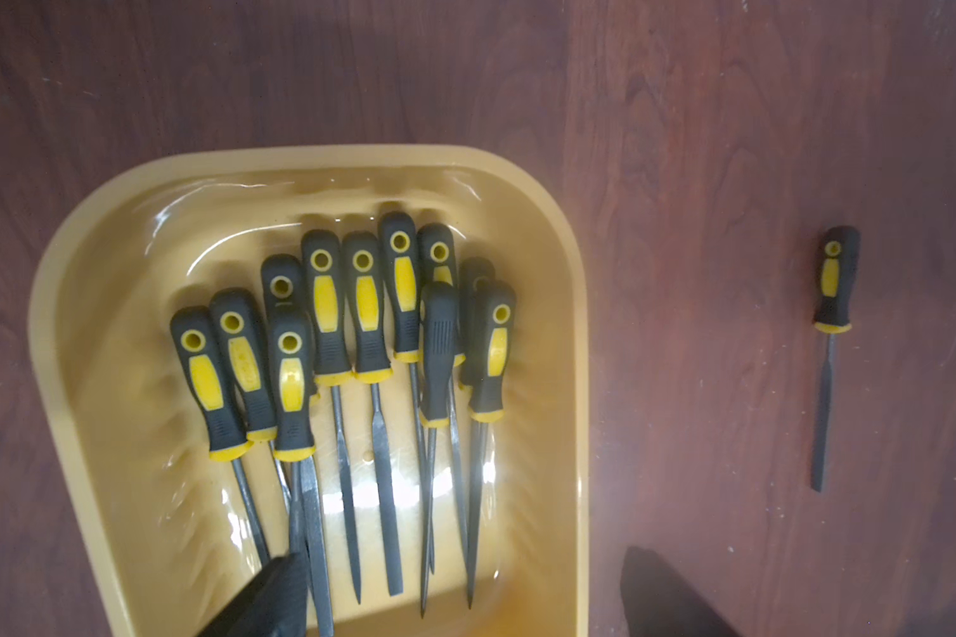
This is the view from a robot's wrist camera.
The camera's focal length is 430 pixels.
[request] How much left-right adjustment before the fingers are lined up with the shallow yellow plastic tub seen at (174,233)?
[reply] left by 107 millimeters
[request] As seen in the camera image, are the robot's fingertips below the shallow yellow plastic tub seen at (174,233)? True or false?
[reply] true
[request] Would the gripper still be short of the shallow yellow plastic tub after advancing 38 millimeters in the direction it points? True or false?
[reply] true
